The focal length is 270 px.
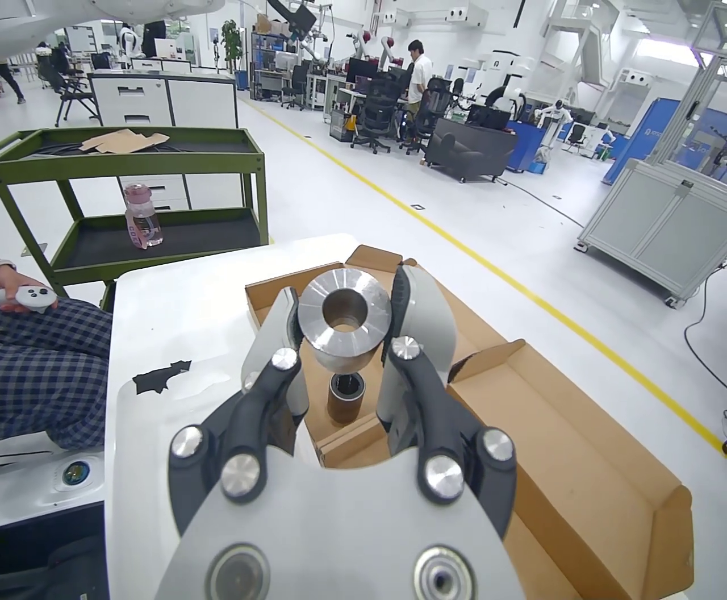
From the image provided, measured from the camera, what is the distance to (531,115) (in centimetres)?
367.3

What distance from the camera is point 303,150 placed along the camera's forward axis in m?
3.455

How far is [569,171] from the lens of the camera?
4.605 metres

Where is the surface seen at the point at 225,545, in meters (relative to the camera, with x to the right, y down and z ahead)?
(-0.023, 0.047, 0.046)

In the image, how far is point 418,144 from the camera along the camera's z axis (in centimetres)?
417.6

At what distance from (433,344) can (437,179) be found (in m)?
3.587

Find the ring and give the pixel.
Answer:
[345,319]

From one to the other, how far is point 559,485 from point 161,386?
1.727 feet

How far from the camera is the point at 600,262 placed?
87.06 inches

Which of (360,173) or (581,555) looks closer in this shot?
(581,555)

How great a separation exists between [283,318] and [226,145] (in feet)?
3.593

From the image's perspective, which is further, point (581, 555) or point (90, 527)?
point (90, 527)

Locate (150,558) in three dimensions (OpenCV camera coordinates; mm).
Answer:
(-222, 298, 271)

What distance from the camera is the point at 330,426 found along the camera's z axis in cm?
39.9

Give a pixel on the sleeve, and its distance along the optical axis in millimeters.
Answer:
[345, 398], 365 millimeters

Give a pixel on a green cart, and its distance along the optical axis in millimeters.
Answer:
(197,236), 1047 millimeters

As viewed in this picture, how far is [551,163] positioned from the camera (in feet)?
16.103

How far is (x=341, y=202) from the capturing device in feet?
7.916

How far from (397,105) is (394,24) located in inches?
122.49

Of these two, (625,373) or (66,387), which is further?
(625,373)
